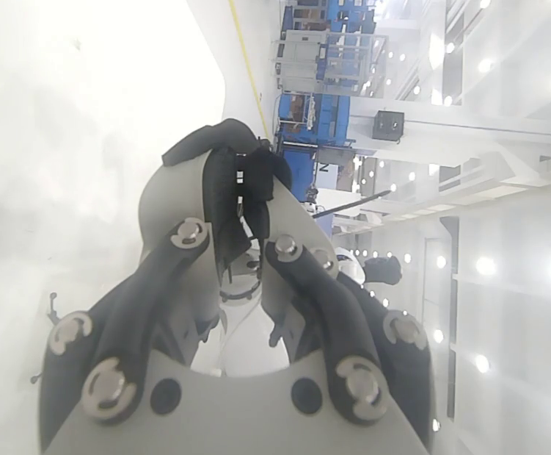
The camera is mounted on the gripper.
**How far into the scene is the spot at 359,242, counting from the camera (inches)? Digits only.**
383.9

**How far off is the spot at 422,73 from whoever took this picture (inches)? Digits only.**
285.3

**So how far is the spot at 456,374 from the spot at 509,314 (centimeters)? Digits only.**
213.4

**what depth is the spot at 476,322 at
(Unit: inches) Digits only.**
347.4

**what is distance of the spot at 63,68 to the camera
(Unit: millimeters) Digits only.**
236

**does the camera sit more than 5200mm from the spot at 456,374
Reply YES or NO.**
YES

